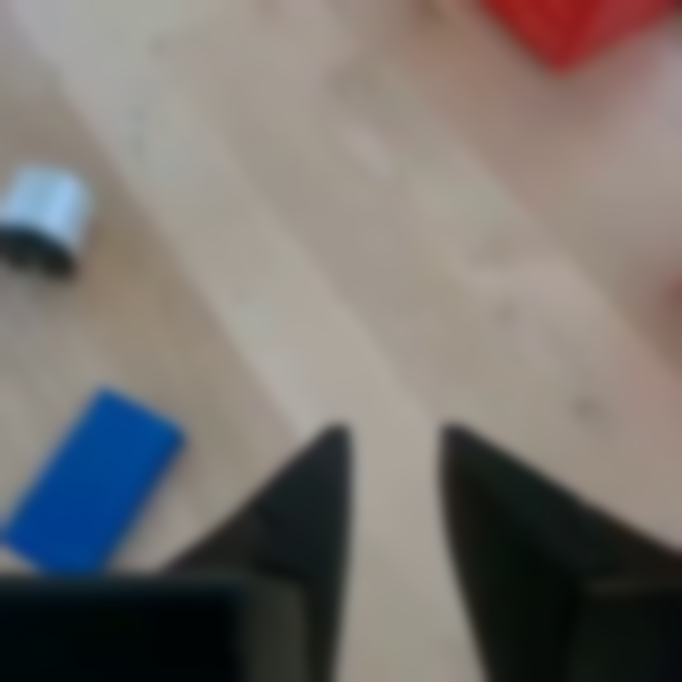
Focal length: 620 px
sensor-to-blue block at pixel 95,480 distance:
0.21 metres
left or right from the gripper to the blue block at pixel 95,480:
Left
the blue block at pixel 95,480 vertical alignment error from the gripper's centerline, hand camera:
Down by 0.06 metres
